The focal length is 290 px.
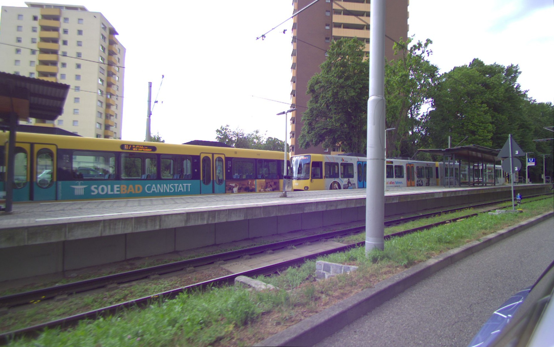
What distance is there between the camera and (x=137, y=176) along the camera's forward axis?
12.6 meters

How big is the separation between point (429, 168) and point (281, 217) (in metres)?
25.6

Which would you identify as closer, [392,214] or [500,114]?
[392,214]

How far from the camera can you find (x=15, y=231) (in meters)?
5.09

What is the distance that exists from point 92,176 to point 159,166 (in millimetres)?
2678

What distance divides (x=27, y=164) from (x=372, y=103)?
11736mm

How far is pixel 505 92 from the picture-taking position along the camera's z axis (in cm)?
4864

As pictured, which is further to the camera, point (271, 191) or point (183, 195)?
point (271, 191)

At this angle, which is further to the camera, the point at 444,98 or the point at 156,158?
the point at 444,98

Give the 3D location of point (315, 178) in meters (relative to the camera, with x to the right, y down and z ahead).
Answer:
(2.91, 0.57, 19.82)

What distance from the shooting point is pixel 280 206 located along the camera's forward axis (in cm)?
913

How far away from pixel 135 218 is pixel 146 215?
220 mm

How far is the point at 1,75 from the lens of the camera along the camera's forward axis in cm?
581

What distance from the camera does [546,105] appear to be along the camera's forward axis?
58512 millimetres

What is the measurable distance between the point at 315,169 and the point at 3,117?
629 inches

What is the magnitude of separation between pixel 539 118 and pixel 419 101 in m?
41.6

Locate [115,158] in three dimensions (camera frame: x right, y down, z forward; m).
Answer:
(-6.63, -0.46, 12.06)

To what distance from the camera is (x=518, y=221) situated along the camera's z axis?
819 centimetres

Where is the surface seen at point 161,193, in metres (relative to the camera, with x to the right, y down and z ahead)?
(-5.15, 1.01, 13.22)

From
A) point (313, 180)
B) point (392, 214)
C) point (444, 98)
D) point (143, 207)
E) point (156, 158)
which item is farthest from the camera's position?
point (444, 98)

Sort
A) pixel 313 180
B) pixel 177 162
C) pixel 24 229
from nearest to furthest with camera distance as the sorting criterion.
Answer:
pixel 24 229 → pixel 177 162 → pixel 313 180

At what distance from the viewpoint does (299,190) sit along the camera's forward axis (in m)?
17.7

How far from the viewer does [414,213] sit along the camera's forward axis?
15302mm
